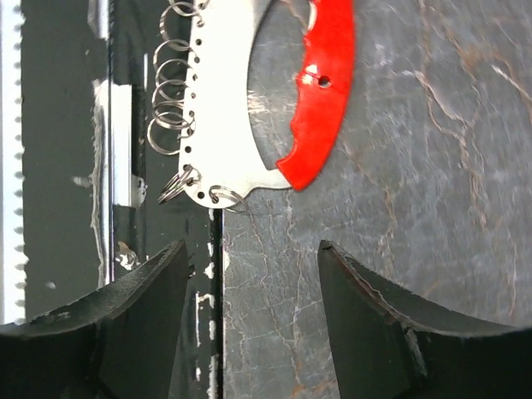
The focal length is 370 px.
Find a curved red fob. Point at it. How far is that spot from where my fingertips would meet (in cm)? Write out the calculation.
Where the fingertips would meet: at (252, 248), depth ≈ 15.0 cm
Curved red fob: at (325, 74), depth ≈ 19.8 cm
Ahead = object depth - fingertip depth = 19.8 - 15.0 = 4.8 cm
Right of the fingertips ≈ 3.9 cm
Down from the fingertips ≈ -8.7 cm
Straight-line distance = √(ahead² + right² + down²) = √(4.8² + 3.9² + (-8.7)²) = 10.7 cm
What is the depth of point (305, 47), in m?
0.20
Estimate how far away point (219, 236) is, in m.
0.21
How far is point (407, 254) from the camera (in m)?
0.20
